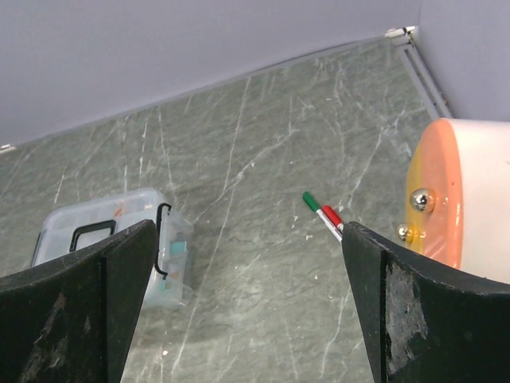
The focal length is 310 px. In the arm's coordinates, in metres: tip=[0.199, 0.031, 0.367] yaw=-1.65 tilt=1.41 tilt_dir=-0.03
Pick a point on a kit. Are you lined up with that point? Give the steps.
Kit: pixel (120, 219)
Where the gripper would land if lowered vertically: (329, 319)
Gap right in the image: about -0.287 m
Gap up in the image: about 0.136 m
Image right, in the arm's axes = (cos(yaw), sin(yaw)) = (cos(-1.65), sin(-1.65)) = (-0.079, -0.997)
Image up, in the arm's axes = (-sin(yaw), cos(yaw)) = (0.997, -0.079)
Move = gap right * image right + gap up * image up = -0.287 * (-0.079, -0.997) + 0.136 * (0.997, -0.079) = (0.158, 0.275) m
New position = tip + move = (0.199, 0.031) + (0.158, 0.275) = (0.357, 0.306) m
Length of the move = sqrt(0.158^2 + 0.275^2) = 0.317 m
Lined up (within 0.02 m)? 0.317 >= 0.02, so no
